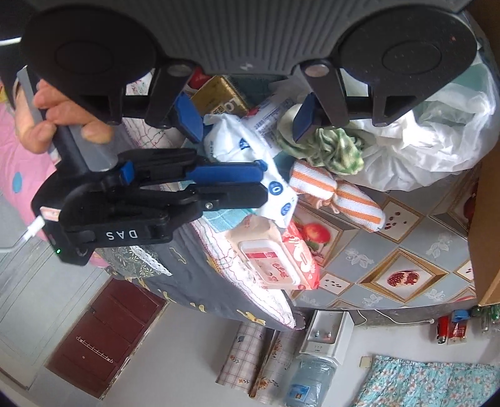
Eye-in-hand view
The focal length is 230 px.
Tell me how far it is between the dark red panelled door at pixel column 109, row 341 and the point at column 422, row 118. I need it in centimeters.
The distance of the dark red panelled door at pixel column 109, row 341 from the point at column 422, row 118 is about 299.8 centimetres.
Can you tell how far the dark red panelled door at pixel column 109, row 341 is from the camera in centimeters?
The depth at the dark red panelled door at pixel column 109, row 341 is 190.4 centimetres.
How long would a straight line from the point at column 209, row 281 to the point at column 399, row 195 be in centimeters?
The point at column 209, row 281 and the point at column 399, row 195 sit about 45.9 centimetres from each other.
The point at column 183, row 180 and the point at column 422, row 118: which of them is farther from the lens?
Comparing the point at column 422, row 118 and the point at column 183, row 180, the more distant object is the point at column 183, row 180.
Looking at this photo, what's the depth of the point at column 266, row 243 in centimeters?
The distance from the camera to the point at column 266, row 243 comes out to 34.6 centimetres.
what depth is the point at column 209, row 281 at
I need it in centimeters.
The z-distance from the camera to the point at column 209, row 281 is 54.0 centimetres.
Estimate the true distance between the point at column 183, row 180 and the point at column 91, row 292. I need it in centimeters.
Measured in 3D, the distance from the point at column 183, row 180 to the point at column 91, row 292 is 261.1 centimetres.
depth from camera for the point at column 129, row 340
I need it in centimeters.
The image puts the point at column 129, row 340 at a depth of 208.1 centimetres.
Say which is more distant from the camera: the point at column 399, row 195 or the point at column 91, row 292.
Of the two, the point at column 399, row 195 and the point at column 91, row 292, the farther is the point at column 91, row 292.
